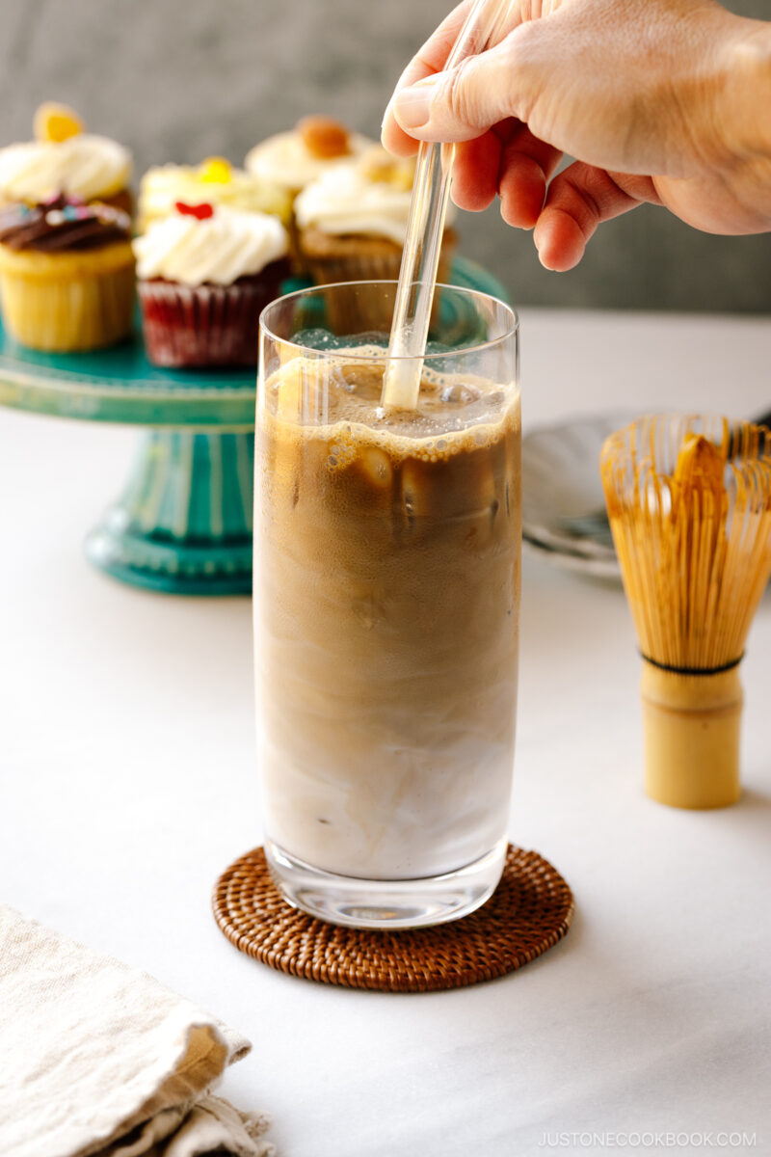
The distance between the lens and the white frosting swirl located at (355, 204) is thirty-four inches.
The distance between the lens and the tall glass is twenty-one inches.
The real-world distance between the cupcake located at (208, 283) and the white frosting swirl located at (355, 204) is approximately four inches.
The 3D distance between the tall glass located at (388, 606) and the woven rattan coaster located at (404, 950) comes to four inches.
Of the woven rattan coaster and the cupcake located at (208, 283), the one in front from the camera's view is the woven rattan coaster.
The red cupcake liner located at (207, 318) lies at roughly thirty-one inches from the camera.
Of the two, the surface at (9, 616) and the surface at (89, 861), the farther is the surface at (9, 616).
